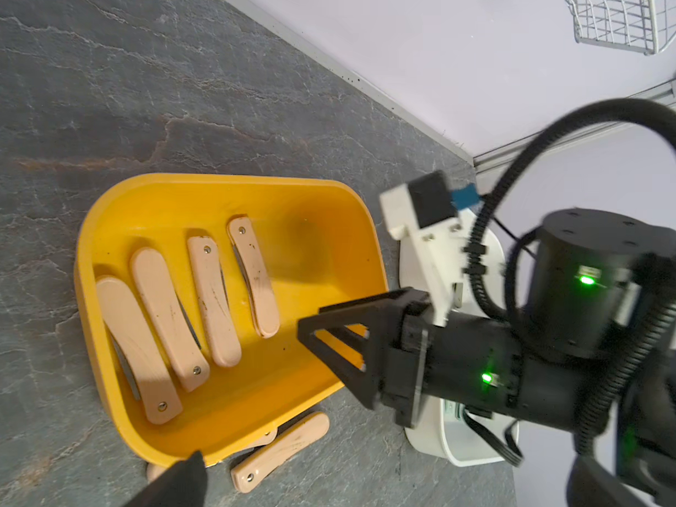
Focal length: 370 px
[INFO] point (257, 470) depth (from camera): 302 mm
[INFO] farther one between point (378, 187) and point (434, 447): point (378, 187)
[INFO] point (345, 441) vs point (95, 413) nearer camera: point (95, 413)
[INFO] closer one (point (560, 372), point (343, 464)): point (560, 372)
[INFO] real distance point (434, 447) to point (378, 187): 316 mm
